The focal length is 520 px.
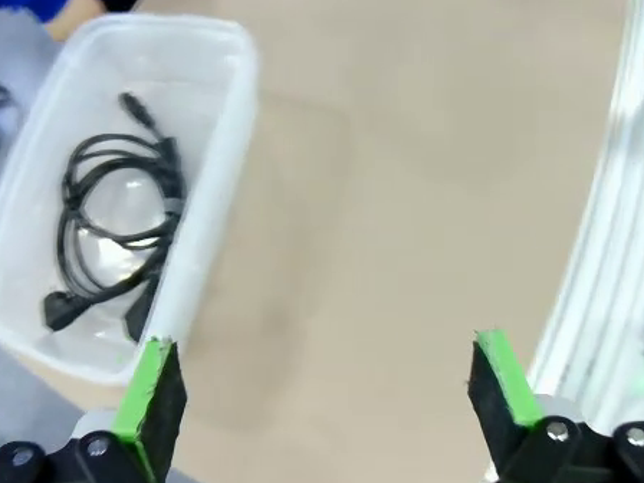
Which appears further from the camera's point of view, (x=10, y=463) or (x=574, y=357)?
(x=574, y=357)

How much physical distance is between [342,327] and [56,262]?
1.009 ft

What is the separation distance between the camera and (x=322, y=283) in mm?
489

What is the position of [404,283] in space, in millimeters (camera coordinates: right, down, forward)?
(77, 40, 479)

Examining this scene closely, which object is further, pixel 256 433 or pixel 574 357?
pixel 574 357

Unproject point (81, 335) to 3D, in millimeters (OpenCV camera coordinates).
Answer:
(-246, 99, 490)

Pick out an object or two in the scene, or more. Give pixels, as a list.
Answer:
- clear plastic bin (214,117)

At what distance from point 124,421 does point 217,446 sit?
15.70 inches

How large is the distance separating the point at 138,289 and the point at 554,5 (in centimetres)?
56.2

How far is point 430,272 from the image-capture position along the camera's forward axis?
478 mm

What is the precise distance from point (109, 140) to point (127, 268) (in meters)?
0.148

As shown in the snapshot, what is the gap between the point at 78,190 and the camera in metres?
0.507

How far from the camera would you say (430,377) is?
45.4cm

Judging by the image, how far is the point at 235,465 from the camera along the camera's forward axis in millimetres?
457

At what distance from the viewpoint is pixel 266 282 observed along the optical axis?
0.497 m

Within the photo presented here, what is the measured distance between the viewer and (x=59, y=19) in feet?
2.192

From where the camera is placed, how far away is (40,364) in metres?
0.506

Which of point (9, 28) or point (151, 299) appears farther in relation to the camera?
point (9, 28)
